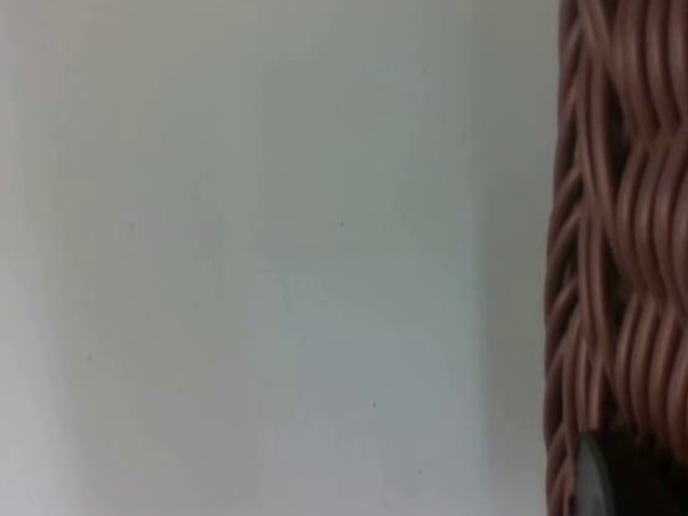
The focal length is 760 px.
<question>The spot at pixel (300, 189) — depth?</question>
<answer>25.4 cm</answer>
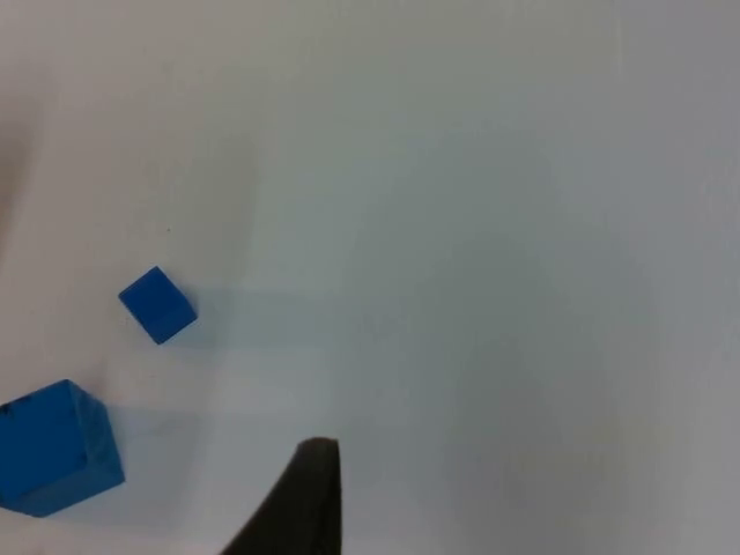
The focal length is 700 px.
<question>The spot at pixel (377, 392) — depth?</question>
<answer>41.2 cm</answer>
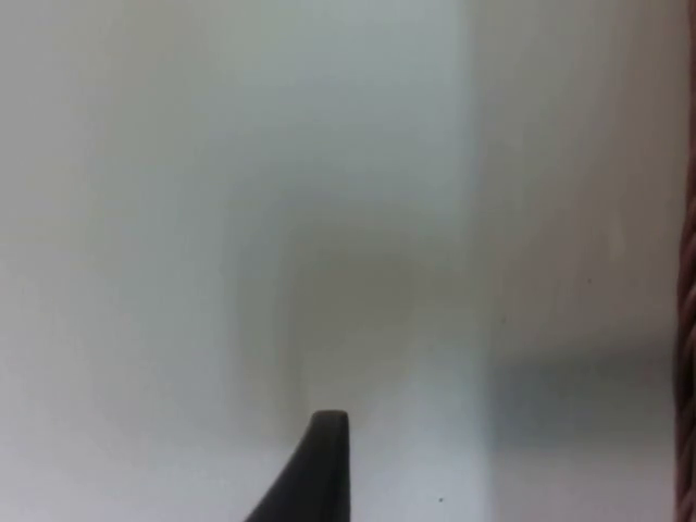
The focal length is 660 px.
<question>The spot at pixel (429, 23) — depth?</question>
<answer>12.9 cm</answer>
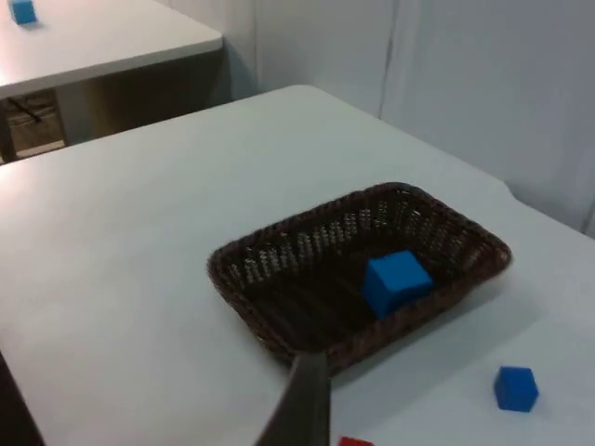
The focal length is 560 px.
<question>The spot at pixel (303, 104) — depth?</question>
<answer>106.5 cm</answer>
